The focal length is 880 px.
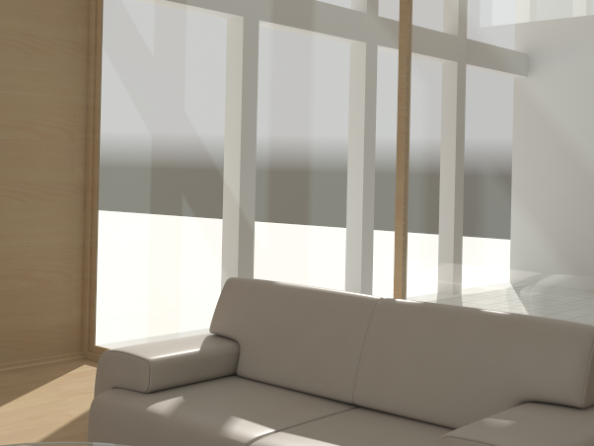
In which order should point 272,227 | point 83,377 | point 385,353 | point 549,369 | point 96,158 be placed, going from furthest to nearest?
point 96,158 → point 83,377 → point 272,227 → point 385,353 → point 549,369

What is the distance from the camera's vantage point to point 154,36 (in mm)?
5701

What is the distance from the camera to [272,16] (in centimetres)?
502

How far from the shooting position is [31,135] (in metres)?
5.80

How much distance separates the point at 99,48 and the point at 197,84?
3.53 ft

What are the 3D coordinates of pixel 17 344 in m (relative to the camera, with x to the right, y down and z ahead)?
(-1.88, 0.82, 5.83)

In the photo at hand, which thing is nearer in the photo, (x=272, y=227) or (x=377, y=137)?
(x=377, y=137)

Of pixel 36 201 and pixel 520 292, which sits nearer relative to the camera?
pixel 520 292

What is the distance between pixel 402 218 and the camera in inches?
176

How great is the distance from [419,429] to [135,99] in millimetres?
3410

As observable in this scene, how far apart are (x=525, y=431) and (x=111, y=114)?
4072 millimetres

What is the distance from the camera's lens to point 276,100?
5023 mm

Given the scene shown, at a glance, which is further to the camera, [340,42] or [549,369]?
[340,42]

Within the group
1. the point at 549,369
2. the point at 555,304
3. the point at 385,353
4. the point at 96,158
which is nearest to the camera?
the point at 549,369

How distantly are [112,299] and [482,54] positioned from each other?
3.15m

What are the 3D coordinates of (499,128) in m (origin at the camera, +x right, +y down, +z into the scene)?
(0.94, -0.44, 4.11)

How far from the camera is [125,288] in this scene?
19.5ft

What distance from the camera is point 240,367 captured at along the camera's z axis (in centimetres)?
392

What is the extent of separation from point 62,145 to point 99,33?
33.3 inches

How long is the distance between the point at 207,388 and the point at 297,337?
1.42ft

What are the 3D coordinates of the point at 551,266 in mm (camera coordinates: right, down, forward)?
(1121, 191, 3978)

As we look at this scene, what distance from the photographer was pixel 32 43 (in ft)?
18.9

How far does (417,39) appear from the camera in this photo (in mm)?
4377
